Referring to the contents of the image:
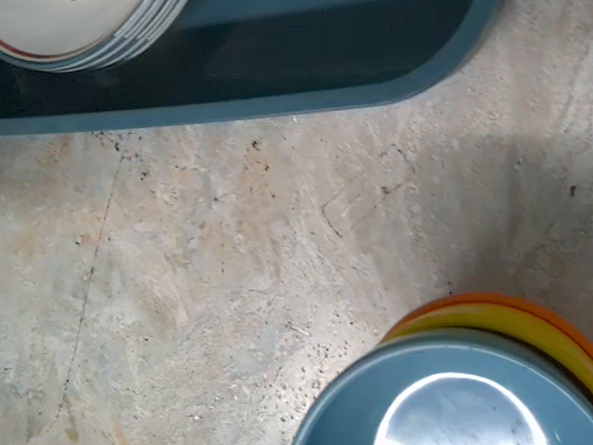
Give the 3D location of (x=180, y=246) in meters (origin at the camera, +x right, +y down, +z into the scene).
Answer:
(-0.064, 0.012, 0.347)

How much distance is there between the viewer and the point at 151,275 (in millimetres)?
360

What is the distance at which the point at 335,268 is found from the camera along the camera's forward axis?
29.5cm

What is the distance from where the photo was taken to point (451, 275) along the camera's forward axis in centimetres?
26.3

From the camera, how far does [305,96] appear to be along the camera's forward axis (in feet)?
0.690

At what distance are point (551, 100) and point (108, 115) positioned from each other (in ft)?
0.658

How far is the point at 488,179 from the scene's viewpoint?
0.813 feet

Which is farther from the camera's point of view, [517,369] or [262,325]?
[262,325]

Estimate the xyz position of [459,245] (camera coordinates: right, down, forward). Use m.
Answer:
(0.081, 0.011, 0.259)

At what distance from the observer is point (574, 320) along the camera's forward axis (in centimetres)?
23.5

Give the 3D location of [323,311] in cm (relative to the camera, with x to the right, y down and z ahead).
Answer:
(1.8, 4.4, 30.2)

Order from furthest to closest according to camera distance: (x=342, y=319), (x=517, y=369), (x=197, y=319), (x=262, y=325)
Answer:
(x=197, y=319) > (x=262, y=325) > (x=342, y=319) > (x=517, y=369)

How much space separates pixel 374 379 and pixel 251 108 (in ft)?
0.357

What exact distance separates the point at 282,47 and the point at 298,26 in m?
0.014

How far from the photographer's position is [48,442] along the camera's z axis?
0.422m

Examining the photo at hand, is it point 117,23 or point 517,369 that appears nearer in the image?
point 517,369

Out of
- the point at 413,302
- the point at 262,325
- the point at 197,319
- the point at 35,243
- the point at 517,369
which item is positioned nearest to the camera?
the point at 517,369

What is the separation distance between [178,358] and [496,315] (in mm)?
222

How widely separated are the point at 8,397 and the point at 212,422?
172 millimetres

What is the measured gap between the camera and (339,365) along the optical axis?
0.990 feet

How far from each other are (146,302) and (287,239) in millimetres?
109

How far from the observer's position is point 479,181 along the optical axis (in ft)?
0.821

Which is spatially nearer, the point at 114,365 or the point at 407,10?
the point at 407,10
